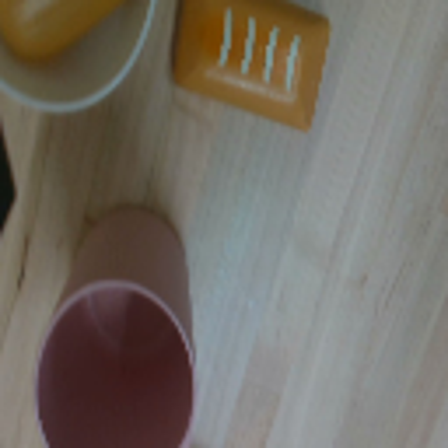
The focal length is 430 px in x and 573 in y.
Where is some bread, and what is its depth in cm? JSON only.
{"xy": [253, 57], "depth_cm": 25.8}
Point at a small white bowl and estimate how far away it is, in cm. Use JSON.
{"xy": [92, 71], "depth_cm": 23.5}
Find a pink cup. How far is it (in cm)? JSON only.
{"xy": [120, 341], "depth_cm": 30.6}
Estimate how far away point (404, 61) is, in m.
0.293
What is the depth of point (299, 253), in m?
0.315
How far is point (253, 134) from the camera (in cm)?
29.4
